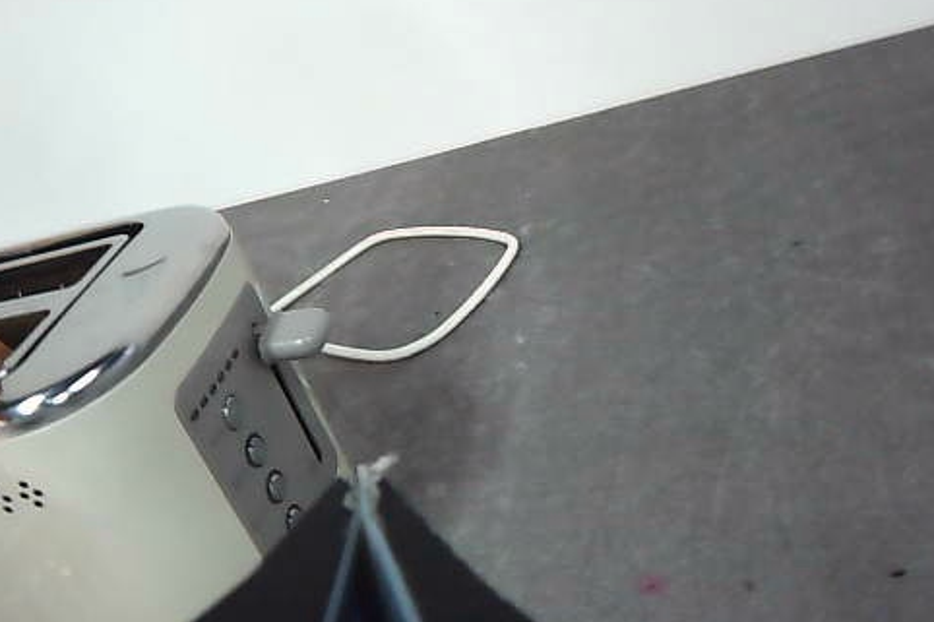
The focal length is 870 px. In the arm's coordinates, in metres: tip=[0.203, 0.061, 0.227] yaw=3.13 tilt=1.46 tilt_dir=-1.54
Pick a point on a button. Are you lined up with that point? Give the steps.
Button: at (254, 448)
Spot straight below the gripper: below the image
Offset right in the image ≈ -0.087 m
Offset up in the image ≈ 0.184 m
Image right, in the arm's axes = (cos(yaw), sin(yaw)) = (cos(3.13), sin(3.13)) = (-1.000, 0.012)
Image up, in the arm's axes = (-sin(yaw), cos(yaw)) = (-0.012, -1.000)
Move = offset right * image right + offset up * image up = -0.087 * (-1.000, 0.012) + 0.184 * (-0.012, -1.000) = (0.085, -0.185) m
Target = tip + move = (0.203, 0.061) + (0.085, -0.185) = (0.288, -0.124) m
Distance to move = sqrt(0.085^2 + (-0.185)^2) = 0.204 m
Lined up (within 0.02 m)? 0.204 >= 0.02, so no
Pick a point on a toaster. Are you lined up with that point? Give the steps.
Toaster: at (70, 500)
Spot straight below the gripper: below the image
Offset right in the image ≈ -0.137 m
Offset up in the image ≈ 0.135 m
Image right, in the arm's axes = (cos(yaw), sin(yaw)) = (cos(3.13), sin(3.13)) = (-1.000, 0.012)
Image up, in the arm's axes = (-sin(yaw), cos(yaw)) = (-0.012, -1.000)
Move = offset right * image right + offset up * image up = -0.137 * (-1.000, 0.012) + 0.135 * (-0.012, -1.000) = (0.135, -0.137) m
Target = tip + move = (0.203, 0.061) + (0.135, -0.137) = (0.338, -0.076) m
Distance to move = sqrt(0.135^2 + (-0.137)^2) = 0.192 m
Lined up (within 0.02 m)? 0.192 >= 0.02, so no
